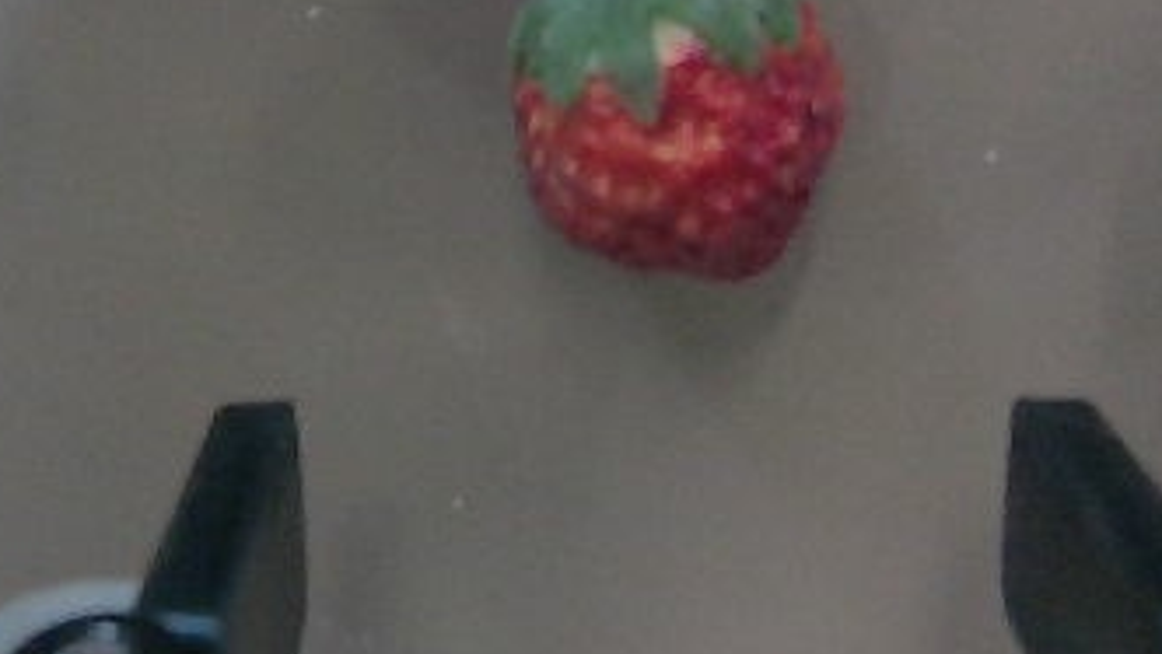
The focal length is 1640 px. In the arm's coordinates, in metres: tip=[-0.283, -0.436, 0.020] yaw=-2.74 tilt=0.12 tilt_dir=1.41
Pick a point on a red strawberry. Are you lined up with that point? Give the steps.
Red strawberry: pixel (673, 61)
Going straight down, the gripper lands at: (656, 366)
Gap right in the image ≈ 0.002 m
Gap up in the image ≈ 0.043 m
Image right, in the arm's axes = (cos(yaw), sin(yaw)) = (cos(-2.74), sin(-2.74)) = (-0.920, -0.391)
Image up, in the arm's axes = (-sin(yaw), cos(yaw)) = (0.391, -0.920)
Move = gap right · image right + gap up · image up = 0.002 · (-0.920, -0.391) + 0.043 · (0.391, -0.920) = (0.015, -0.040) m
Target = tip + move = (-0.283, -0.436) + (0.015, -0.040) = (-0.268, -0.476) m
Distance to move = √(0.015² + (-0.040)²) = 0.043 m
Lined up (within 0.02 m)? 0.043 ≥ 0.02, so no
